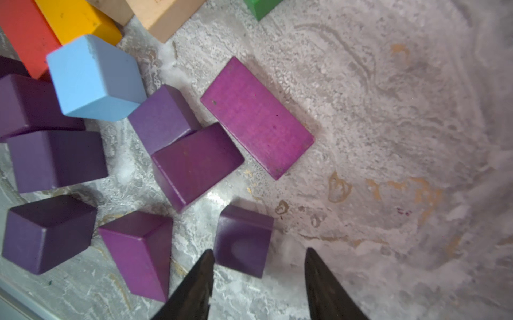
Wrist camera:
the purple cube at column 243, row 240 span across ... 3.1 cm
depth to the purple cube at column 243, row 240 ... 10.0 cm
